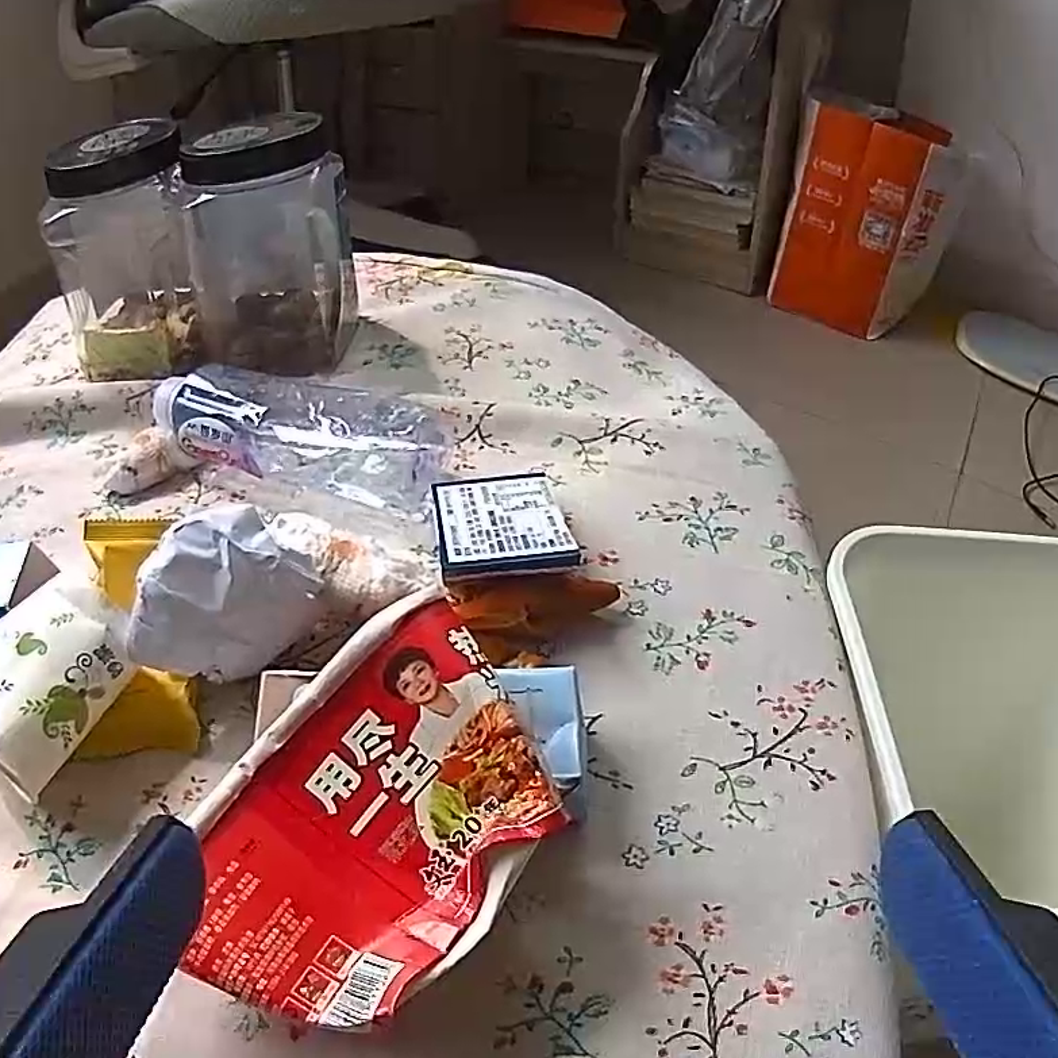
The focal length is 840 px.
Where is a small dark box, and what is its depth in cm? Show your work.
Location: (507, 520)
Edge pixels: (436, 528), (567, 520)
Span in the image = sqrt((567 - 436)**2 + (528 - 520)**2) = 131 px
True span ~ 5.7 cm
Depth = focal length * true span / span in the image = 840 * 5.7 / 131 = 36.5 cm
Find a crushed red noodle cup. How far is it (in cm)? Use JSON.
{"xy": [372, 833], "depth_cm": 24.3}
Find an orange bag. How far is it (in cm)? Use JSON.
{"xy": [865, 210], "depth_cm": 102.9}
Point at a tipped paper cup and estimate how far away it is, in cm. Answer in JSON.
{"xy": [34, 685], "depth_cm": 27.0}
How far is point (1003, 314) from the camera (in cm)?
122.7
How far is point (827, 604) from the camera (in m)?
0.383
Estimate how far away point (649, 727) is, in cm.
33.2
